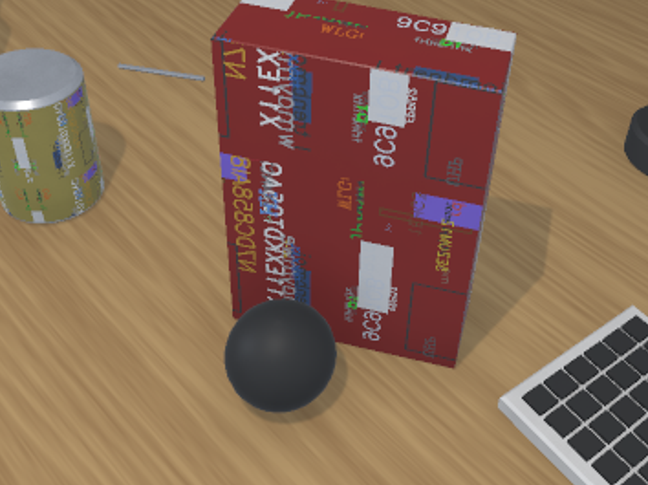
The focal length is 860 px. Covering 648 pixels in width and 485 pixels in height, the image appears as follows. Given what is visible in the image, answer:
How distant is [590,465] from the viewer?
19.61 inches

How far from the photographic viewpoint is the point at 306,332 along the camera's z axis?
50.6 centimetres

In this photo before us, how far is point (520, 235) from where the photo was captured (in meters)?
0.654

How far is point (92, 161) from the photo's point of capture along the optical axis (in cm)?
65.0

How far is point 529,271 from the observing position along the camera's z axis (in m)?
0.626

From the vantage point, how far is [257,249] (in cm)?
54.0

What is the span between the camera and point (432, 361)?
22.23 inches

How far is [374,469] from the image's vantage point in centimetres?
51.5
